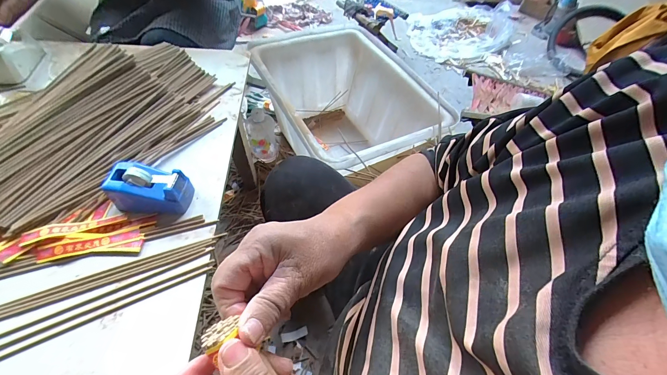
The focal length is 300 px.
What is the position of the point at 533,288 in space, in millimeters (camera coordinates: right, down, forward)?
(103, 52, 154)

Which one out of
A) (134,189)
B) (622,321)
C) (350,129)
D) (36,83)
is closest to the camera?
(622,321)

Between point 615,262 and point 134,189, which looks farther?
point 134,189

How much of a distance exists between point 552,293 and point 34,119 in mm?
645

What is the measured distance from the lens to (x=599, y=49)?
116.4cm

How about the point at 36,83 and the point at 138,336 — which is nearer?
the point at 138,336

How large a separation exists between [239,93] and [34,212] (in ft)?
1.23

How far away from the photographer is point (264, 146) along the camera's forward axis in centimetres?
99.5

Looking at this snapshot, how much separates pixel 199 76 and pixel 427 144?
0.59 metres

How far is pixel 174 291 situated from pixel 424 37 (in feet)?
5.68

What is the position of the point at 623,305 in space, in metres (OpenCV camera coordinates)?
(0.125, 0.051, 0.128)

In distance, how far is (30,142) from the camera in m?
0.43

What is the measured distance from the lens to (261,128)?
1.03m

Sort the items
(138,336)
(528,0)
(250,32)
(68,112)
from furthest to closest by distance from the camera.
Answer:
1. (528,0)
2. (250,32)
3. (68,112)
4. (138,336)

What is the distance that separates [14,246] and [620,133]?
608 millimetres

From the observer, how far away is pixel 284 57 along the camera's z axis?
100.6 centimetres

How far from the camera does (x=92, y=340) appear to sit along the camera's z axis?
333 mm

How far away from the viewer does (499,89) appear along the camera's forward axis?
2.958ft

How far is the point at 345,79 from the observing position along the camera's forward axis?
1.10 metres

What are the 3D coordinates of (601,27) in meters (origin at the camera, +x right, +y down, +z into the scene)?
(1.519, -0.910, 1.688)

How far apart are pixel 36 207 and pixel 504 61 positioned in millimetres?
1842

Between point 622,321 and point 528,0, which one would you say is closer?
point 622,321

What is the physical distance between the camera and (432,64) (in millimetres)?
1499
